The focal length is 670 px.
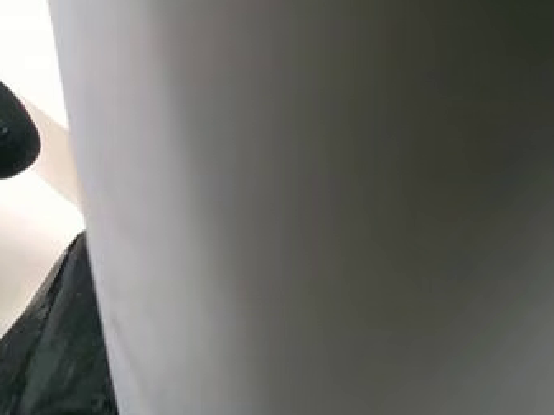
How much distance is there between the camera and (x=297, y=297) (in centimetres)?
5.6

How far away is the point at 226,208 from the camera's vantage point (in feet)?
0.177

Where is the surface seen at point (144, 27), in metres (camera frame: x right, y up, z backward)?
(-0.010, 0.014, -0.050)

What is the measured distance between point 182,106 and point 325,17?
1.4 centimetres

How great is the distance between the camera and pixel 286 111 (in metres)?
0.048

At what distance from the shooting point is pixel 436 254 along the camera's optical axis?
0.169 ft

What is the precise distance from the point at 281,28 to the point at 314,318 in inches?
0.96

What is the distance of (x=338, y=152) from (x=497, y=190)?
0.011 metres

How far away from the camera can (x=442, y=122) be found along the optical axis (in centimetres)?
4.6

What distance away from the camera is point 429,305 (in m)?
0.055

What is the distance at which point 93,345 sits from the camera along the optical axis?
66 millimetres

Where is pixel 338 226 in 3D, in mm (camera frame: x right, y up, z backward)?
(5, -1, -51)

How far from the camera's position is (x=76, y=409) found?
6.2 centimetres

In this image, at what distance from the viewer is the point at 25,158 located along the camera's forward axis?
0.497 feet

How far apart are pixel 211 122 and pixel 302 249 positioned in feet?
0.040

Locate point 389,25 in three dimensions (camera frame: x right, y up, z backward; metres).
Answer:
(0.007, 0.012, -0.043)
